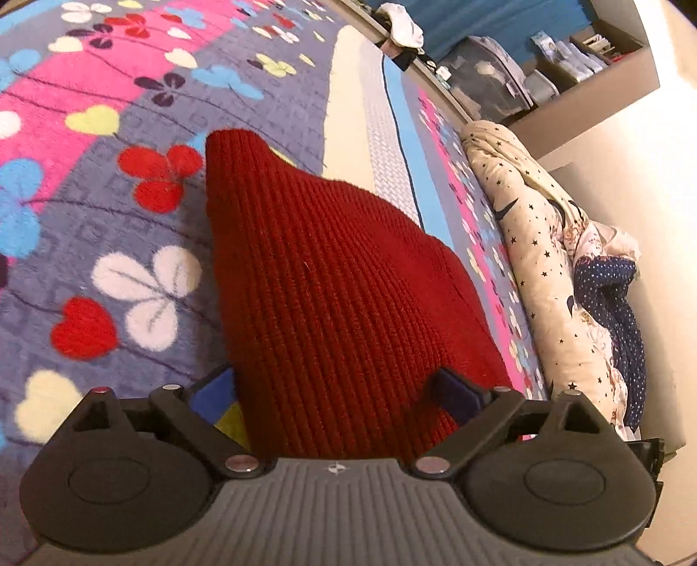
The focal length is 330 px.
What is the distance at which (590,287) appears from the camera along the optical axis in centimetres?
98.5

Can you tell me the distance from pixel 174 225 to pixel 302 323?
122 millimetres

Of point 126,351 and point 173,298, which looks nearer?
point 126,351

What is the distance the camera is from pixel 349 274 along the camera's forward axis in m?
0.155

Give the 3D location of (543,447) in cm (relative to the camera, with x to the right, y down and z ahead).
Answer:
(4.8, 3.7, 5.9)

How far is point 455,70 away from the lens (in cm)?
181.3

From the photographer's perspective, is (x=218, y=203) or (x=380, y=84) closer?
(x=218, y=203)

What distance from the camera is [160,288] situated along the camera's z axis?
0.561 feet

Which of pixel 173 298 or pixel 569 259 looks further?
pixel 569 259

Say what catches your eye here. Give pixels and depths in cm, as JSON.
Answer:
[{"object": "flower-patterned fleece blanket", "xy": [109, 227], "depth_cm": 15.7}]

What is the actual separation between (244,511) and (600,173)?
8.432 ft

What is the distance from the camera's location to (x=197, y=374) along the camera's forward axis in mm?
167

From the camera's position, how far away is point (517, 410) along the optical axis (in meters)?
0.080

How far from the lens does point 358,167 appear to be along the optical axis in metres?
0.418

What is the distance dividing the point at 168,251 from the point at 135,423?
0.133 metres

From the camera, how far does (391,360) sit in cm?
14.0

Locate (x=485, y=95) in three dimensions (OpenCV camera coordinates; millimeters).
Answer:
(1002, -1343, 1763)

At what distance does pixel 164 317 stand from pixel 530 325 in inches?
36.68
